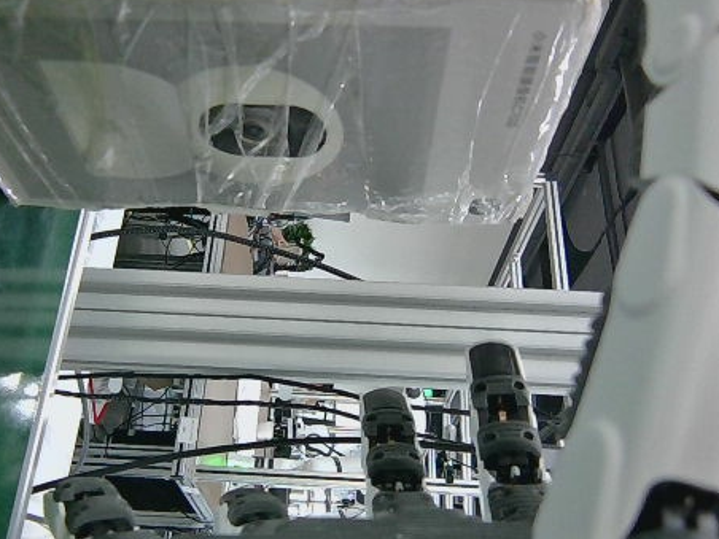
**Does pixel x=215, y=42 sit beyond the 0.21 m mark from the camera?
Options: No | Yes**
No

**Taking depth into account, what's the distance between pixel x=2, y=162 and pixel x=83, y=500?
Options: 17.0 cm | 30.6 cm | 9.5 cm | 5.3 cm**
9.5 cm

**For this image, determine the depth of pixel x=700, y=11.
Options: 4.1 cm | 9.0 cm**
9.0 cm

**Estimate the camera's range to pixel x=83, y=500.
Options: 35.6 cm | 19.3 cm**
19.3 cm

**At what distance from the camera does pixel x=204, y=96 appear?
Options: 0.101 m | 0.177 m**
0.177 m

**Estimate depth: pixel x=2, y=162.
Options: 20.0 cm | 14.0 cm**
20.0 cm

